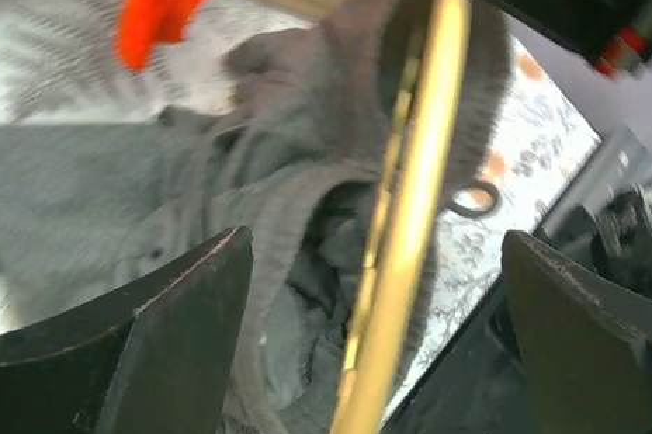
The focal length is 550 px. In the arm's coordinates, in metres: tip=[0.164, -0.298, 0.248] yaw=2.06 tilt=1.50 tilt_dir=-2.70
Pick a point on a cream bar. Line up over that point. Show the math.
Cream bar: at (406, 284)
Spot straight below the gripper: (167, 402)
Gap right in the image ≈ 0.020 m
Gap up in the image ≈ -0.001 m
Image right, in the arm's axes = (cos(yaw), sin(yaw)) = (cos(2.06), sin(2.06)) = (-0.470, 0.883)
Image up, in the arm's axes = (-sin(yaw), cos(yaw)) = (-0.883, -0.470)
Move = gap right × image right + gap up × image up = 0.020 × (-0.470, 0.883) + (-0.001) × (-0.883, -0.470) = (-0.009, 0.018) m
Target = tip + move = (0.164, -0.298) + (-0.009, 0.018) = (0.155, -0.280) m
Length of the move = √((-0.009)² + 0.018²) = 0.02012 m
Already lined up (within 0.02 m)? 0.02012 ≥ 0.02, so no
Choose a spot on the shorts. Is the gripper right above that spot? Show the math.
Shorts: at (210, 186)
Spot straight below the gripper: (167, 402)
Gap right in the image ≈ -0.015 m (measured in the arm's xy plane; from this camera angle, the point appears right of the landing spot)
Gap up in the image ≈ 0.101 m
Image right, in the arm's axes = (cos(yaw), sin(yaw)) = (cos(2.06), sin(2.06)) = (-0.470, 0.883)
Image up, in the arm's axes = (-sin(yaw), cos(yaw)) = (-0.883, -0.470)
Move = gap right × image right + gap up × image up = -0.015 × (-0.470, 0.883) + 0.101 × (-0.883, -0.470) = (-0.082, -0.061) m
Target = tip + move = (0.164, -0.298) + (-0.082, -0.061) = (0.082, -0.359) m
Length of the move = √((-0.082)² + (-0.061)²) = 0.102 m
Lined up (within 0.02 m)? 0.102 ≥ 0.02, so no
